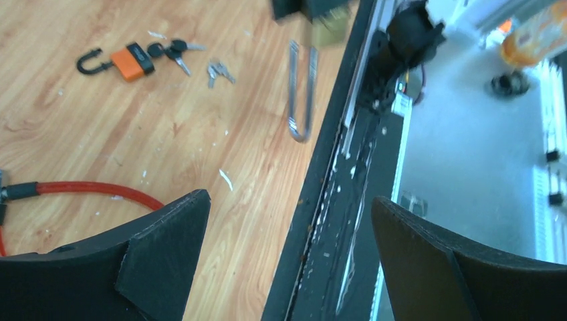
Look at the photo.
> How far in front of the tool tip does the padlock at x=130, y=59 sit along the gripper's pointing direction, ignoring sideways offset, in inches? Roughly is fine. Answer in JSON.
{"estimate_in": 11}
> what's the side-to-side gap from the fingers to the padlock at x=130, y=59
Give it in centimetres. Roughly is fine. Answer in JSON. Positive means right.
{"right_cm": -22}
